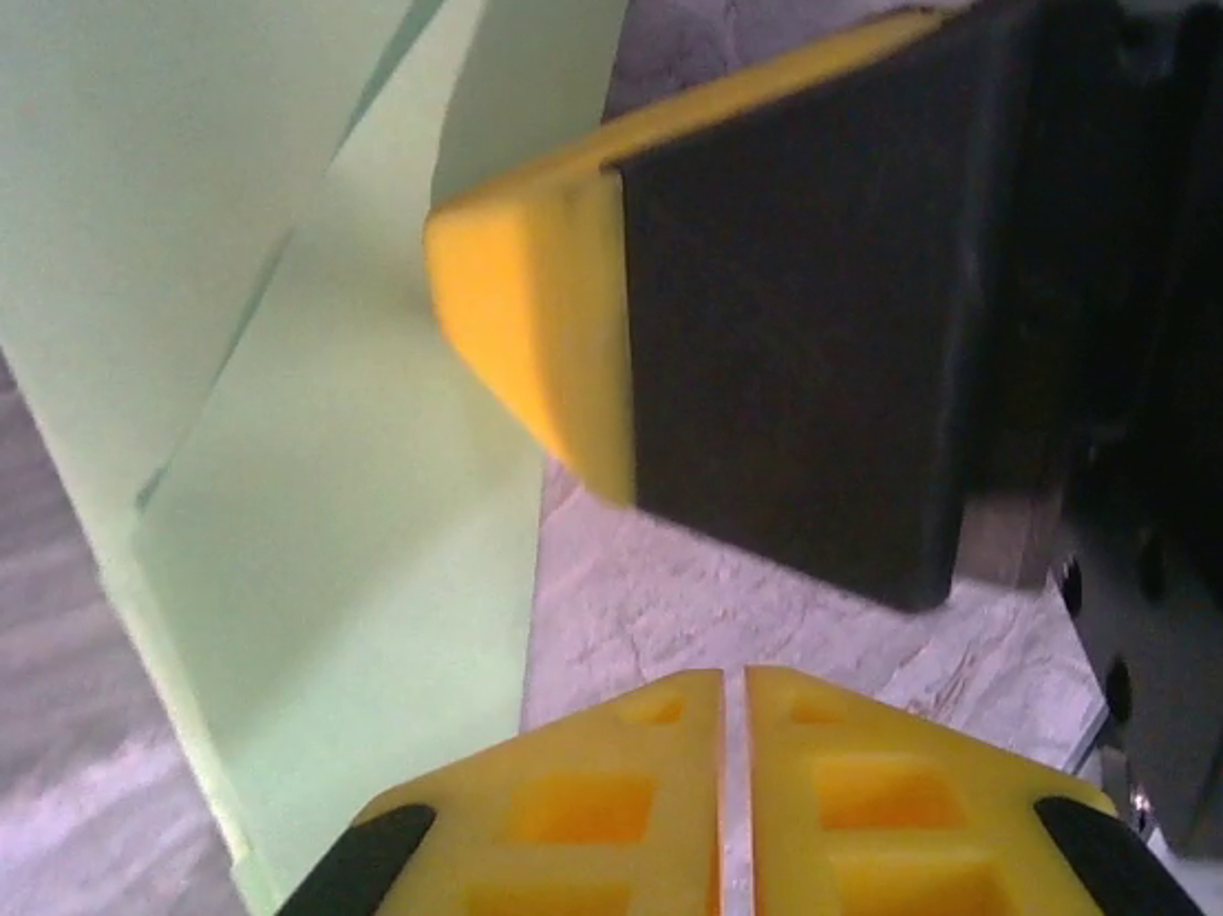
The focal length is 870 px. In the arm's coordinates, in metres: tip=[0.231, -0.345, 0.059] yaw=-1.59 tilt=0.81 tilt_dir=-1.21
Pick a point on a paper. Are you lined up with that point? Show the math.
Paper: pixel (305, 497)
Going straight down, the gripper lands at: (510, 591)
Offset right in the picture: about -0.027 m
Offset up in the picture: about 0.020 m
Picture right, in the arm's axes = (cos(yaw), sin(yaw)) = (cos(-1.59), sin(-1.59)) = (-0.019, -1.000)
Picture up, in the arm's axes = (-sin(yaw), cos(yaw)) = (1.000, -0.019)
Move = offset right * picture right + offset up * picture up = -0.027 * (-0.019, -1.000) + 0.020 * (1.000, -0.019) = (0.021, 0.027) m
New position = tip + move = (0.231, -0.345) + (0.021, 0.027) = (0.252, -0.318) m
Distance to move = sqrt(0.021^2 + 0.027^2) = 0.034 m
Lined up (within 0.02 m)? 0.034 >= 0.02, so no
